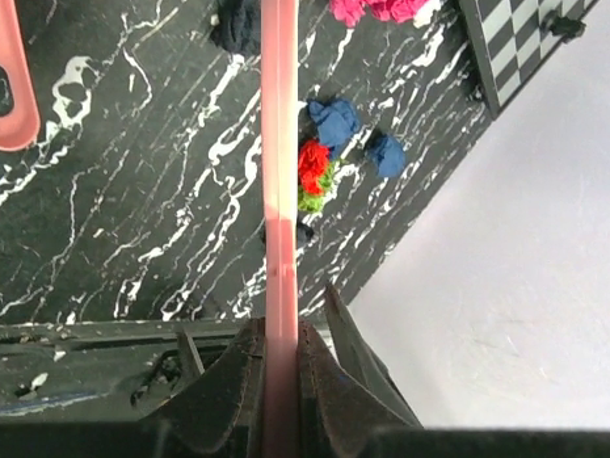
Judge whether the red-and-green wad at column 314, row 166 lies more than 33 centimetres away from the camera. yes
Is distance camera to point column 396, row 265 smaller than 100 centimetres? yes
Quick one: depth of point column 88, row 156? Its depth is about 32.2 centimetres.
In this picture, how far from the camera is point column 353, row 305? 81.9 centimetres, roughly.
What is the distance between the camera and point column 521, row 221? I'd estimate 71.8 centimetres.
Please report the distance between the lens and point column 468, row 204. About 75.5 centimetres from the camera.
